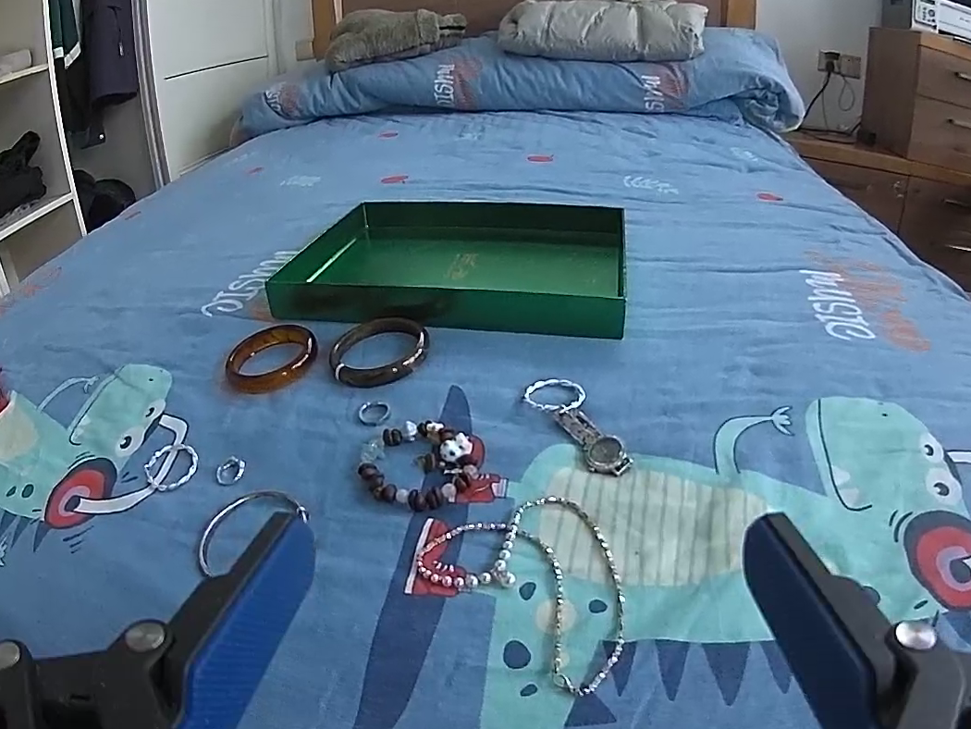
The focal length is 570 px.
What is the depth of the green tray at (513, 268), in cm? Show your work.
Actual size ≈ 31.2 cm
Edge pixels: (298, 254), (625, 273)
Size in the image = √((625 − 298)² + (273 − 254)²) = 328 px
Depth = focal length × actual size ÷ size in the image = 570 × 31.2 ÷ 328 = 54.2 cm
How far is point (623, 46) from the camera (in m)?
1.28
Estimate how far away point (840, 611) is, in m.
0.07
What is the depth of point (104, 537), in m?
0.27
